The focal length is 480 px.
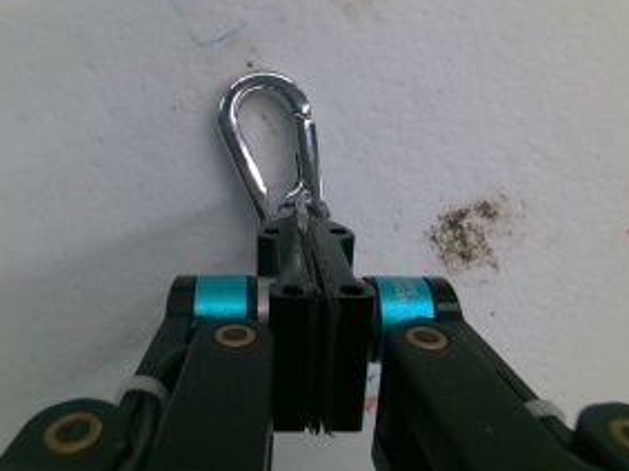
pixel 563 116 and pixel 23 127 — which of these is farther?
pixel 563 116

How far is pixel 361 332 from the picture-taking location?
3.16 inches

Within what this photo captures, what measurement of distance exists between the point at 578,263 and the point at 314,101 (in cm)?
9.2

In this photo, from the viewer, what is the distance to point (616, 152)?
15.2 cm

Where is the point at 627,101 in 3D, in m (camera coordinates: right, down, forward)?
(0.090, -0.039, 0.152)

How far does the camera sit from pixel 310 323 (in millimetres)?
81

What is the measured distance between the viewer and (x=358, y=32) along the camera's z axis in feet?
0.420

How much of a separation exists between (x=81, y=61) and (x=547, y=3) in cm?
12.7

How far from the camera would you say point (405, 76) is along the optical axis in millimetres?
132

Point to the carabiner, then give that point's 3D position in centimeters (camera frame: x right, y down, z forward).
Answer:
(272,141), at (-1.1, -2.4, 12.4)

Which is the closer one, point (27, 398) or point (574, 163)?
point (27, 398)

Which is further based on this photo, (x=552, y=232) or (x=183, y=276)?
(x=552, y=232)

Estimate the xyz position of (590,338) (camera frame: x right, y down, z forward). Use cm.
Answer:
(8.1, 3.1, 15.4)

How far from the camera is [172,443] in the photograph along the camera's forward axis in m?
0.050

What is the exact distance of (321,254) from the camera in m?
0.092

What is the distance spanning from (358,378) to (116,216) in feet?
0.231

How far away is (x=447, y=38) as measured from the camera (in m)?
0.135

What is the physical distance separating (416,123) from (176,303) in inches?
3.30
